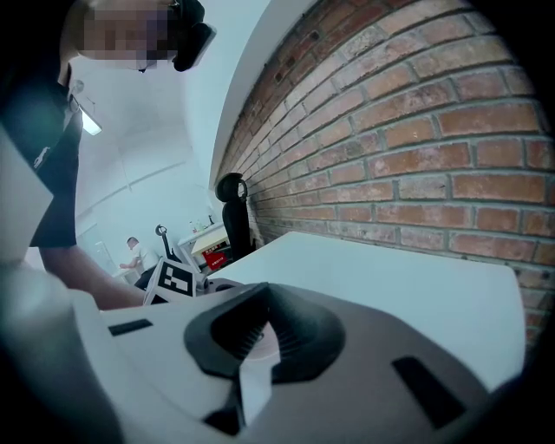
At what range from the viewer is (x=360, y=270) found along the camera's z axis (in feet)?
0.899

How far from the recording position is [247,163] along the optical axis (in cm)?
79.3

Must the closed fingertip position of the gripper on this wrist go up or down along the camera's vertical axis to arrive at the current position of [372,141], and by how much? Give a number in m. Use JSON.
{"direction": "up", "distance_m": 0.233}

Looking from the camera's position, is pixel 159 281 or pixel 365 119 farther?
pixel 365 119

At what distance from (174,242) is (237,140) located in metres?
2.061

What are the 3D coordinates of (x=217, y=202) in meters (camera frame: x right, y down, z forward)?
(-1.062, -0.342, 2.260)

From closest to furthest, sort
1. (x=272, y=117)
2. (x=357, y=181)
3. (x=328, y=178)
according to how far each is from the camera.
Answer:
(x=357, y=181)
(x=328, y=178)
(x=272, y=117)

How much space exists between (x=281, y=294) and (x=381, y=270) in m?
0.285

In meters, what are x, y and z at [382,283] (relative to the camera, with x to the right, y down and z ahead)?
(0.222, 0.128, 0.211)

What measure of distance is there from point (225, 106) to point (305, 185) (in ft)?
1.637

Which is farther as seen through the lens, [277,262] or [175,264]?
[277,262]

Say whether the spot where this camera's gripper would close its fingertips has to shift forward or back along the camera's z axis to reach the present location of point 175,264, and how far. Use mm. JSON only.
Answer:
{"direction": "forward", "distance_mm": 63}

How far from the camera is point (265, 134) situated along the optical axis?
1.728ft

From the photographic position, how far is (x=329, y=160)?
13.68 inches

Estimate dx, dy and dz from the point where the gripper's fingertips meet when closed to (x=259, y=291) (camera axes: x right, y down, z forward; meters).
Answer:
(-0.005, 0.002, -0.012)

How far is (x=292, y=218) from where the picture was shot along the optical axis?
634 millimetres

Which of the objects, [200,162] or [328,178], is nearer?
[328,178]

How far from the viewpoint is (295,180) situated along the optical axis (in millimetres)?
509

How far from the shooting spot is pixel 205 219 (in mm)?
2183

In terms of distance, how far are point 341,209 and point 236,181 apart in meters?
0.601

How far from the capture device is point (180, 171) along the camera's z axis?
194.7 cm

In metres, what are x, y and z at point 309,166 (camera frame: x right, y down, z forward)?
(0.114, -0.188, 0.419)

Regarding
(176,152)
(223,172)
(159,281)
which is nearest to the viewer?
(159,281)

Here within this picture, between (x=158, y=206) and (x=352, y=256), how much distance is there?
2651mm

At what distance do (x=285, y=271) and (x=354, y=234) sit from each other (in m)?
0.245

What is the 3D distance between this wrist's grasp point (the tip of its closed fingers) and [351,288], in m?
0.234

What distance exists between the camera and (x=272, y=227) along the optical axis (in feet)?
2.843
